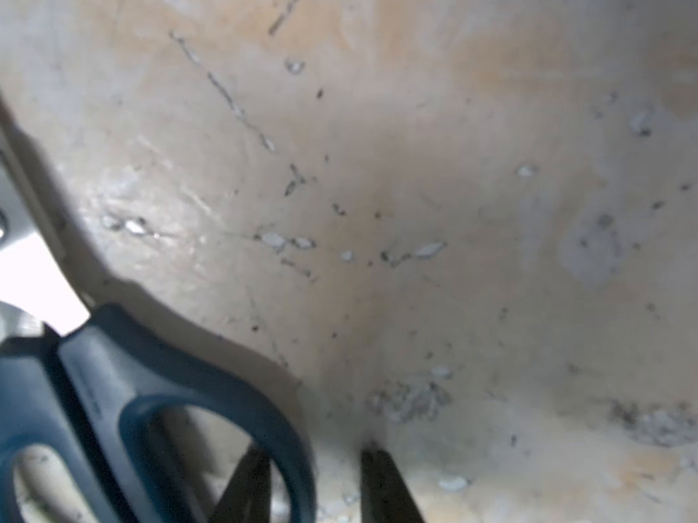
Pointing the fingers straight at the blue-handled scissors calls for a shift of 0.038 m left and 0.031 m up.
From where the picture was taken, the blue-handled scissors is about 0.076 m away.
